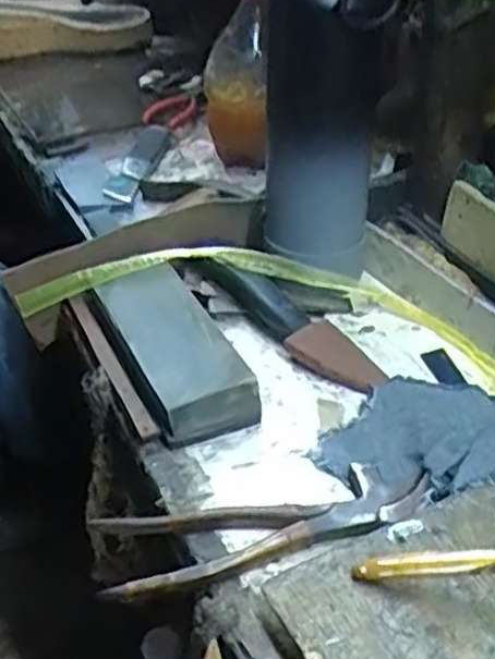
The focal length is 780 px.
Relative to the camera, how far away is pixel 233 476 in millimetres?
474

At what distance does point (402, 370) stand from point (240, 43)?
42.9cm

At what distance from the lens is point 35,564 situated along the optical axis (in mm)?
1372

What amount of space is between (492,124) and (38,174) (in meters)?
0.513

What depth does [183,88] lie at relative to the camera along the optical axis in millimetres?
983

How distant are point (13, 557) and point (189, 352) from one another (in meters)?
0.991

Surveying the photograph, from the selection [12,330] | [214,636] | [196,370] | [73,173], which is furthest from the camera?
[12,330]

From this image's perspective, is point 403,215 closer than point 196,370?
No

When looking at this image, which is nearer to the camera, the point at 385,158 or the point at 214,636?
the point at 214,636

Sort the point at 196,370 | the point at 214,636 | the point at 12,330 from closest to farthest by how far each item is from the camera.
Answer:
the point at 214,636, the point at 196,370, the point at 12,330

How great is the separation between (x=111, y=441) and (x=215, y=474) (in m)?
0.107

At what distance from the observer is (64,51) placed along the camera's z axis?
109.7 centimetres

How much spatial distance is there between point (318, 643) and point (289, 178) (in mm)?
364

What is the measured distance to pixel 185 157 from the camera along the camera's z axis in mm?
928

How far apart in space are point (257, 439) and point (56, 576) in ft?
3.411

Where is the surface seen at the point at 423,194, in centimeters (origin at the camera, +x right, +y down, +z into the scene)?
(15.2, -11.4, 68.1)

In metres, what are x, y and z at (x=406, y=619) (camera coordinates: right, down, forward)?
(0.076, 0.139, 0.356)

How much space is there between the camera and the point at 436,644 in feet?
1.130

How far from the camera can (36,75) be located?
1.147m

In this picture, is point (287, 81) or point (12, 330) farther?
point (12, 330)

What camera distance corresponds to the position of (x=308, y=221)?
61.3cm

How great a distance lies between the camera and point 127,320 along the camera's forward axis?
0.563 meters

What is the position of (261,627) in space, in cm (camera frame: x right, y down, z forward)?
(0.6, 15.1, 37.9)
